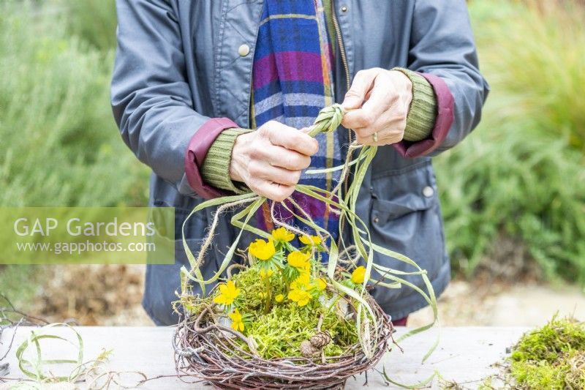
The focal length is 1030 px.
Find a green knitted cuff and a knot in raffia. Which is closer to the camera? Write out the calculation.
Green knitted cuff: at (420, 107), depth: about 144.4 cm
Knot in raffia: at (327, 119), depth: about 126.6 cm
Compare the depths: 126.6 < 144.4
Closer: knot in raffia
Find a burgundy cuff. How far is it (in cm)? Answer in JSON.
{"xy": [439, 122], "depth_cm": 147.4}
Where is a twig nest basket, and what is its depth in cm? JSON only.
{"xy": [292, 293], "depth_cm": 126.4}
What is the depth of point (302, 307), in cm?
129.2
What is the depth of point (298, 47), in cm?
153.3
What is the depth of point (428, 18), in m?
1.56
